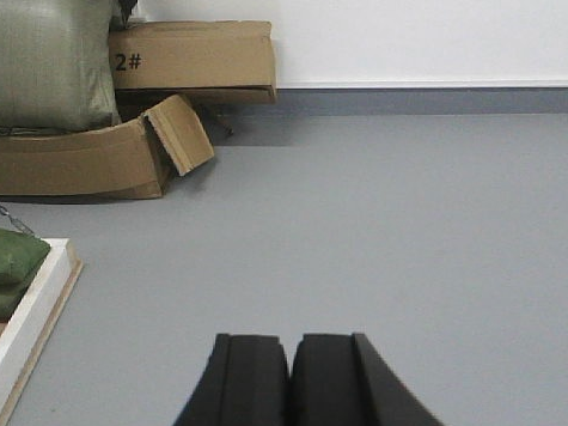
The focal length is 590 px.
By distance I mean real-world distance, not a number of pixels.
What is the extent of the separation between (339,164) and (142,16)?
850 millimetres

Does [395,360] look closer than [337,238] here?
Yes

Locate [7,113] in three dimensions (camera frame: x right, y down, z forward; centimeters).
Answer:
(-73.2, -26.5, 159.0)

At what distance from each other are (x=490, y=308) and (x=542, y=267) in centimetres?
22.3

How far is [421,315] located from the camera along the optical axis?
1392 millimetres

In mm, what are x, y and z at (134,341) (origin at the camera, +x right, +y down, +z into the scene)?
(-340, 293, 1348)

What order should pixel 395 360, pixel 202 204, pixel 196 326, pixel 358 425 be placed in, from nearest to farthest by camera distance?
pixel 358 425 < pixel 395 360 < pixel 196 326 < pixel 202 204

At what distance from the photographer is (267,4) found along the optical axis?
202.8 cm

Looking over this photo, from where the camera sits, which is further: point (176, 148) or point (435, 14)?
point (435, 14)

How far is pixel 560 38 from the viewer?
6.729ft

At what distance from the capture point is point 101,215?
1.76 metres

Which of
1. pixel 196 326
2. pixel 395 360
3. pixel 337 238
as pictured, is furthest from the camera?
pixel 337 238

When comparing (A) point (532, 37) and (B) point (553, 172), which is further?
(A) point (532, 37)

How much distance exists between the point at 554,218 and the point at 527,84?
0.67 meters

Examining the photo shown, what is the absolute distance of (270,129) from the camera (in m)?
2.16

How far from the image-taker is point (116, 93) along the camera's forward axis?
1.89m

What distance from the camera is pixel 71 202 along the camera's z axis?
181.1 centimetres

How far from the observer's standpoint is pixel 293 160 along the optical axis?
6.499ft

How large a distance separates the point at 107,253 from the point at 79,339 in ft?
1.02

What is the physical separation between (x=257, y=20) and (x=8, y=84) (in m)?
0.83

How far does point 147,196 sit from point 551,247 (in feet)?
3.83

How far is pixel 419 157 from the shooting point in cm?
198.2

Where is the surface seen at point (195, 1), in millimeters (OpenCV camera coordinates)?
(-301, -720, 2035)
